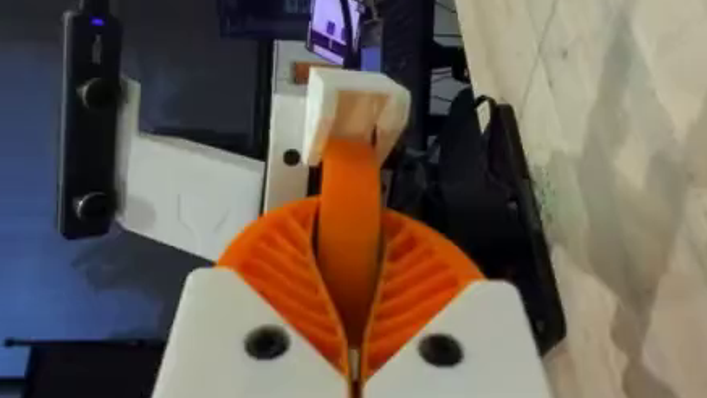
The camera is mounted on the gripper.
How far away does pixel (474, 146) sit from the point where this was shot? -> About 53.5 centimeters
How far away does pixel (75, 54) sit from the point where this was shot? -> About 24.7 centimeters
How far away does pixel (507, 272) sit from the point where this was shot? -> About 44.5 centimeters
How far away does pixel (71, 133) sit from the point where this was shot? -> About 25.3 centimeters
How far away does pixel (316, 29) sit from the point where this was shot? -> About 117.1 centimeters
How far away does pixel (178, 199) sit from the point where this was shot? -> About 26.8 centimeters
